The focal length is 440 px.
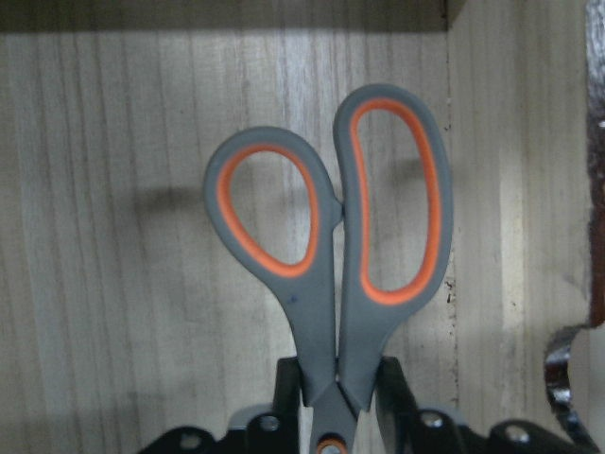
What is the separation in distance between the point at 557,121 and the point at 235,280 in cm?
13.4

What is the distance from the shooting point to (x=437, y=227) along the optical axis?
0.144 m

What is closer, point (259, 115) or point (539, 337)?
point (539, 337)

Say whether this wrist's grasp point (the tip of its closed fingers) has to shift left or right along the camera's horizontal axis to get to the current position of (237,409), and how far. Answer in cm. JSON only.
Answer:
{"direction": "left", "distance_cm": 4.2}

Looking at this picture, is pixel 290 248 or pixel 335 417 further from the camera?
pixel 290 248

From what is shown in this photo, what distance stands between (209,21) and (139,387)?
156 mm

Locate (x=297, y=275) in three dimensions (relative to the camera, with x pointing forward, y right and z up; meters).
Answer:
(0.137, -0.003, -0.016)

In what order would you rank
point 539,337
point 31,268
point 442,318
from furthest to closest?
point 442,318 → point 31,268 → point 539,337

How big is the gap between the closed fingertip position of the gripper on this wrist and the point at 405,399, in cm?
3.9

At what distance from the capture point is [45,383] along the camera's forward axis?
183 mm

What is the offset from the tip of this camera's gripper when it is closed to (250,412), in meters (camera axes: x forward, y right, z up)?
(0.028, -0.035, -0.021)

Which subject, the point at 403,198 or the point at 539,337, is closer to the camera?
the point at 539,337

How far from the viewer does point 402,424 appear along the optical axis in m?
0.118

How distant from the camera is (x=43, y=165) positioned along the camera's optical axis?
0.176m

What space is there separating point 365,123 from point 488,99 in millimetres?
49

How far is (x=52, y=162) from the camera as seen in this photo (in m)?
0.176

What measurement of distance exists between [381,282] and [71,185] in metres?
0.136

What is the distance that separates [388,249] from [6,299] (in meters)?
0.161

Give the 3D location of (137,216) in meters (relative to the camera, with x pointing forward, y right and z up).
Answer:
(0.181, -0.071, 0.003)

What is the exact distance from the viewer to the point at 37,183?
17.6cm

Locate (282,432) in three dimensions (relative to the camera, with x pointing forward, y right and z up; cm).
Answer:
(10.9, -0.7, -5.2)

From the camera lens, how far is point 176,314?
18.6 cm

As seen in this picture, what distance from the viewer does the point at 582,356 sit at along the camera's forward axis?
0.506ft

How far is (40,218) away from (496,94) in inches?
7.37

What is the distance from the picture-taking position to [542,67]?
5.79 inches

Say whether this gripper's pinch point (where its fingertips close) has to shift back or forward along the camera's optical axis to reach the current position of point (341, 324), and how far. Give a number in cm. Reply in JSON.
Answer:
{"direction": "back", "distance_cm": 1.8}

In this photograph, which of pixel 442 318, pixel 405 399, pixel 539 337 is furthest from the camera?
pixel 442 318
